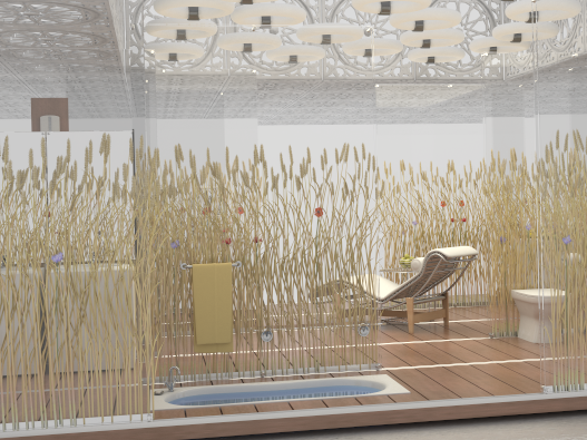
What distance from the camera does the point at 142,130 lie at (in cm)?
597

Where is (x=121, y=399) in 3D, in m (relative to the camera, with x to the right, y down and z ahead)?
(-1.01, 1.06, 5.98)

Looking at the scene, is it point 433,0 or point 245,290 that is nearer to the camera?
point 245,290

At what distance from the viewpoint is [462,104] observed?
37.4 ft

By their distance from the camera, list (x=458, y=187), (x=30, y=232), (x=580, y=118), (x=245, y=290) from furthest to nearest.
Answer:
(x=458, y=187), (x=245, y=290), (x=580, y=118), (x=30, y=232)

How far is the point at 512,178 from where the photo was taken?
29.2ft

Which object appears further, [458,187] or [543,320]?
[458,187]

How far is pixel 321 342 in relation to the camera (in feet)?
24.3

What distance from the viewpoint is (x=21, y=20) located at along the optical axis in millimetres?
5865

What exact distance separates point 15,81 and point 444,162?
255 inches

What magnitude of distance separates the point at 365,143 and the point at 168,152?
1.46 meters

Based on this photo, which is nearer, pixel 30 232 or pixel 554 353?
pixel 30 232

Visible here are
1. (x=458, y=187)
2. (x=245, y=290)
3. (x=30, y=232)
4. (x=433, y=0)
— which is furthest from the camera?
(x=433, y=0)

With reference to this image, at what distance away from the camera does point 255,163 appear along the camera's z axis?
732 cm

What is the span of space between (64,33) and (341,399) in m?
2.86

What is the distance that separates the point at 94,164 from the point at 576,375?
11.0 ft

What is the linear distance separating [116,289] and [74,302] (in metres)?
0.25

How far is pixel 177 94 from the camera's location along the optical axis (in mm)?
7234

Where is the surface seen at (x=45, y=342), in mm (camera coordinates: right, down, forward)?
(-1446, 715, 5917)

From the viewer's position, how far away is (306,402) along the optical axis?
641cm

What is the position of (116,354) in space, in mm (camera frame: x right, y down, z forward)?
(-1045, 798, 5974)

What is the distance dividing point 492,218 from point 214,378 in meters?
3.09

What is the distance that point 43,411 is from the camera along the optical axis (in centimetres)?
592
